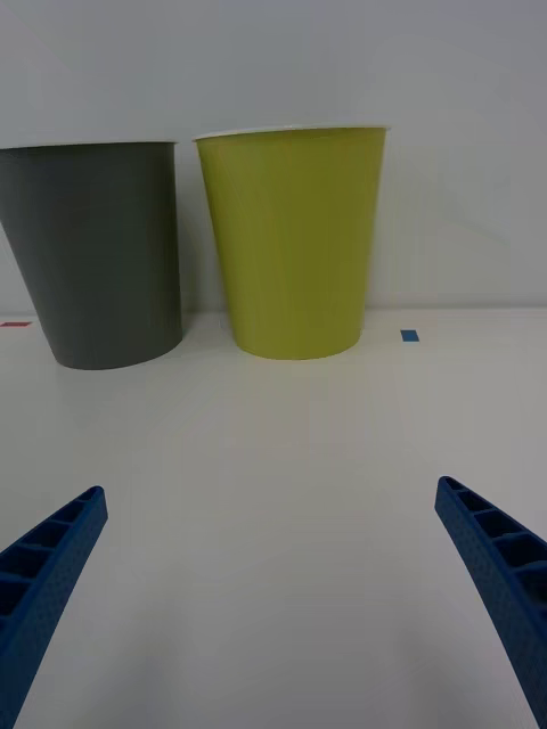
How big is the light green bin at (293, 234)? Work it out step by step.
Physical span: about 22.6 cm
Opposite edges: (291, 129), (296, 357)
Span in pixels = sqrt((296 - 291)^2 + (357 - 129)^2) = 228 px
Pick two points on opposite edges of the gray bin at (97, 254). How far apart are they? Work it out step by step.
Physical span: about 22.6 cm
Opposite edges: (85, 145), (95, 368)
Span in pixels = sqrt((95 - 85)^2 + (368 - 145)^2) = 223 px
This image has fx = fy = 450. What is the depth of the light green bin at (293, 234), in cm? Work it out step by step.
Distance from the camera = focal length * physical span / span in pixels = 450 * 22.6 / 228 = 44.6 cm
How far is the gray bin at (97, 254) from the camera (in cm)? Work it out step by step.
Distance from the camera = focal length * physical span / span in pixels = 450 * 22.6 / 223 = 45.6 cm
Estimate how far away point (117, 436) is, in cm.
37.5
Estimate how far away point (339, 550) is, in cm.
25.6
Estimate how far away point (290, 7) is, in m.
0.485
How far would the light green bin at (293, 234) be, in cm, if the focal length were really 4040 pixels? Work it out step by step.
Distance from the camera = focal length * physical span / span in pixels = 4040 * 22.6 / 228 = 400.5 cm
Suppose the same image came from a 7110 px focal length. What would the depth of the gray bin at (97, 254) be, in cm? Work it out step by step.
Distance from the camera = focal length * physical span / span in pixels = 7110 * 22.6 / 223 = 720.6 cm
